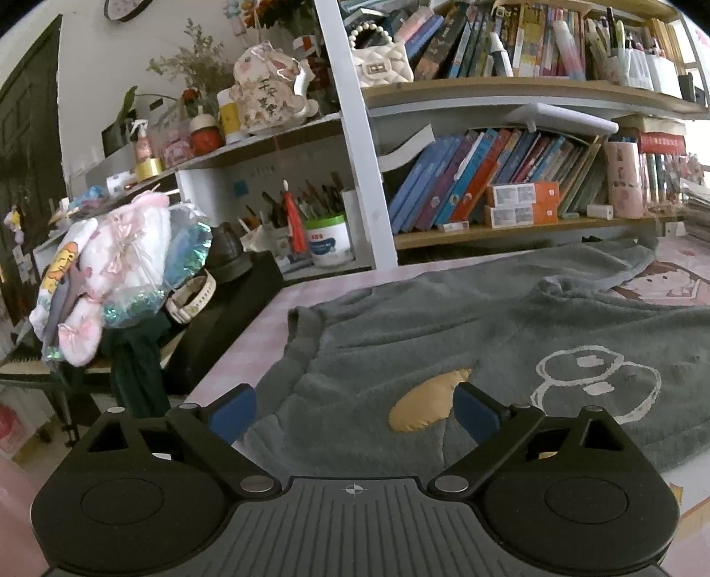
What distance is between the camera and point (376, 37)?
478mm

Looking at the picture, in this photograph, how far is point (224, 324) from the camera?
450 millimetres

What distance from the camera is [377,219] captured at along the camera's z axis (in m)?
0.571

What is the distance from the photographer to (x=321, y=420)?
0.228 meters

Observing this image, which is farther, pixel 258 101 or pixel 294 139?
pixel 294 139

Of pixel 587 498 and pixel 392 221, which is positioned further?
pixel 392 221

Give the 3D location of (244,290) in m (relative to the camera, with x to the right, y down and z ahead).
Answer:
(-0.180, -0.026, 0.519)

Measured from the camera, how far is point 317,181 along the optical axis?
83.4 cm

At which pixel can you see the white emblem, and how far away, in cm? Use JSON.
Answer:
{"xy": [596, 382], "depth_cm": 20.1}

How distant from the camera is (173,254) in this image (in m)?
0.445

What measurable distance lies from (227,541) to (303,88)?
0.643 metres

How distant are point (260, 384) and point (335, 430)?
0.084 m

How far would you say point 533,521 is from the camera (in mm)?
44

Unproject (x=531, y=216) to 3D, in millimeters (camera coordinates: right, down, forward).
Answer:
(338, -175, 559)

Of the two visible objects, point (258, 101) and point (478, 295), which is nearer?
point (478, 295)

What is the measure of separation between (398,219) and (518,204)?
24.2 cm

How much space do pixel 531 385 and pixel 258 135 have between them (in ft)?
2.114

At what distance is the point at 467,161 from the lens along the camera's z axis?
0.588 m
